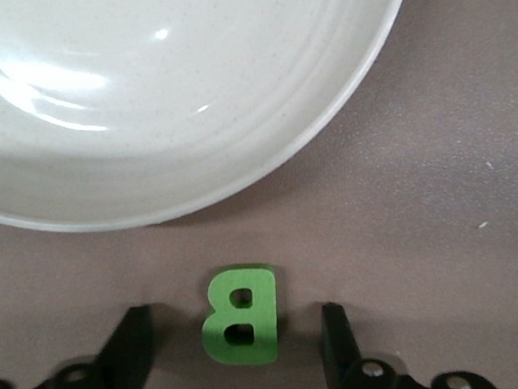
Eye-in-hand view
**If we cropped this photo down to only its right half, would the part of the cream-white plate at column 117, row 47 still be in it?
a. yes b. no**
b.

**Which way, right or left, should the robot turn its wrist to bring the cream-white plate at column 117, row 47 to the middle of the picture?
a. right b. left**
b.

